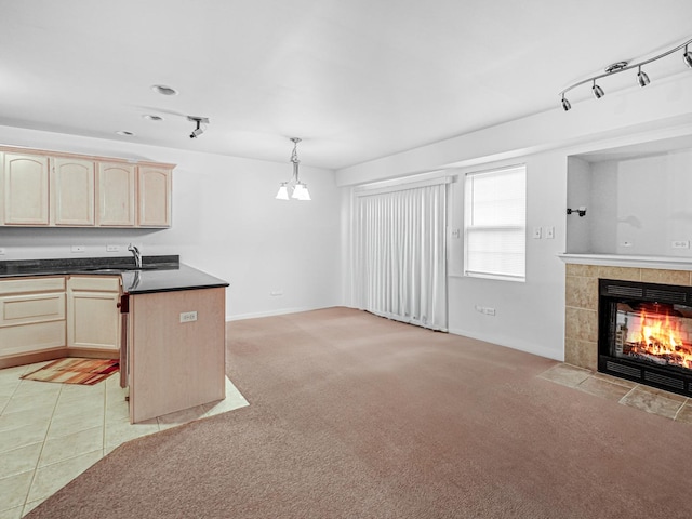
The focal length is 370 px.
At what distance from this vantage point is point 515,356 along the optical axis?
408cm

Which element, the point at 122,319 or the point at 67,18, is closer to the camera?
the point at 67,18

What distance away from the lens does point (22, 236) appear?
4.30 m

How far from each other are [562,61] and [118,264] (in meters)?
5.22

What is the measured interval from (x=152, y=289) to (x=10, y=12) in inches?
69.6

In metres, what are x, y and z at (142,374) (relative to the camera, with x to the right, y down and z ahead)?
(-1.48, 0.83, 2.66)

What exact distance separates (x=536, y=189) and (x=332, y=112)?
7.85 ft

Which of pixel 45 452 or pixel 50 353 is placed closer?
pixel 45 452

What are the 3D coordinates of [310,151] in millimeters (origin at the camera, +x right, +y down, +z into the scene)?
(-513, -1571, 5371)

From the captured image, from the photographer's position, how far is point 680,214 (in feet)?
11.4

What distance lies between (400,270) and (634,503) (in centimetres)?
425

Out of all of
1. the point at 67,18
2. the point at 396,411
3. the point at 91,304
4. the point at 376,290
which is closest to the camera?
the point at 67,18

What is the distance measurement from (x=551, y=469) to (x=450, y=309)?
3105 mm

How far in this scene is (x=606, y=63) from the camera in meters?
2.62

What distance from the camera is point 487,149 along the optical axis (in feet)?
13.6

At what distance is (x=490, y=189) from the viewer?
4676mm

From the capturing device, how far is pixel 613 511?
5.84 ft

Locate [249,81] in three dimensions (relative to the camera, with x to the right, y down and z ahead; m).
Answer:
(-0.78, -1.43, 2.96)

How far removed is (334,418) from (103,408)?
1802mm

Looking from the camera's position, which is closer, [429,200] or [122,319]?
[122,319]

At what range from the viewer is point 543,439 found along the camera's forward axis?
2396 millimetres

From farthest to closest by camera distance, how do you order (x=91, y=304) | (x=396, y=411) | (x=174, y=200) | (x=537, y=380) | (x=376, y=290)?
(x=376, y=290) → (x=174, y=200) → (x=91, y=304) → (x=537, y=380) → (x=396, y=411)

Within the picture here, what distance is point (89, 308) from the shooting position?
4000 millimetres
